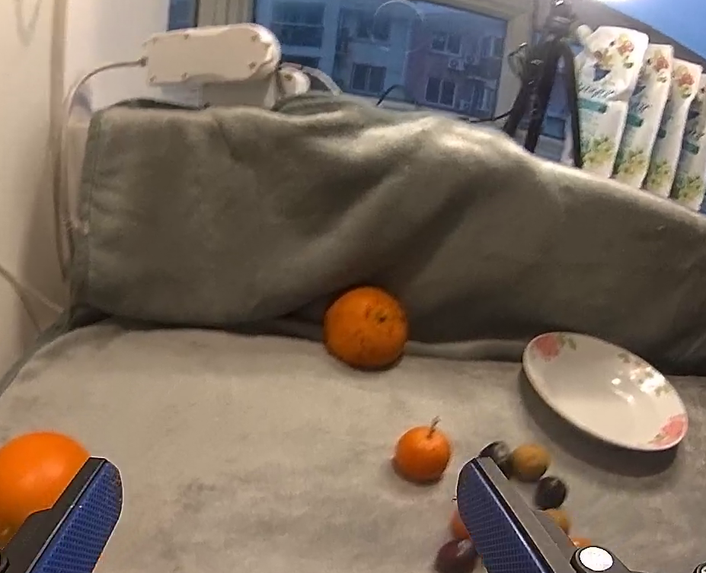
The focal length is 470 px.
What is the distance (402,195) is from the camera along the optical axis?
0.382 m

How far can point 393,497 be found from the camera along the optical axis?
27.4 cm

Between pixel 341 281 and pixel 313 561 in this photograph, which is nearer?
pixel 313 561

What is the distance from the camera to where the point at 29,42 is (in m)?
0.280

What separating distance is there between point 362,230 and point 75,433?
0.888ft

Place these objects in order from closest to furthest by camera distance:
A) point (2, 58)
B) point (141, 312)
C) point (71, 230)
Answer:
point (2, 58)
point (71, 230)
point (141, 312)

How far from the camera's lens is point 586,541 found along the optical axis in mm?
247

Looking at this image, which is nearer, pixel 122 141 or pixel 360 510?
pixel 360 510

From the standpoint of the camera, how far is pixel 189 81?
14.68 inches

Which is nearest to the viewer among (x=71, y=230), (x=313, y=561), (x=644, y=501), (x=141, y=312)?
(x=313, y=561)

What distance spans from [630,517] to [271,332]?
348mm

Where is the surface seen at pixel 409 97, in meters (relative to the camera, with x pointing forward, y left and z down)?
(1.088, -0.148, -0.467)

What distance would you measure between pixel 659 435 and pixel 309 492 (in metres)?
0.313

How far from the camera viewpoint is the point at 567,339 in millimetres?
455

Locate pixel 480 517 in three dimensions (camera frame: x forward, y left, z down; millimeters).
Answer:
(96, -31, 52)

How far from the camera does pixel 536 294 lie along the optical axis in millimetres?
435

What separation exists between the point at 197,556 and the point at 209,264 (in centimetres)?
25.2

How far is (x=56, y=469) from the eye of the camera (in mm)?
187

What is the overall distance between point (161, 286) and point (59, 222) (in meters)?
0.134

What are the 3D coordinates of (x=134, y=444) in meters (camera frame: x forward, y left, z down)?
(0.271, 0.143, 0.103)

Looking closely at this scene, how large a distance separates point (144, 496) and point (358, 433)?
0.509 feet

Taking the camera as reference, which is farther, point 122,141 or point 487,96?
point 487,96

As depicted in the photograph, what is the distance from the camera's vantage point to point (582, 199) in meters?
0.399
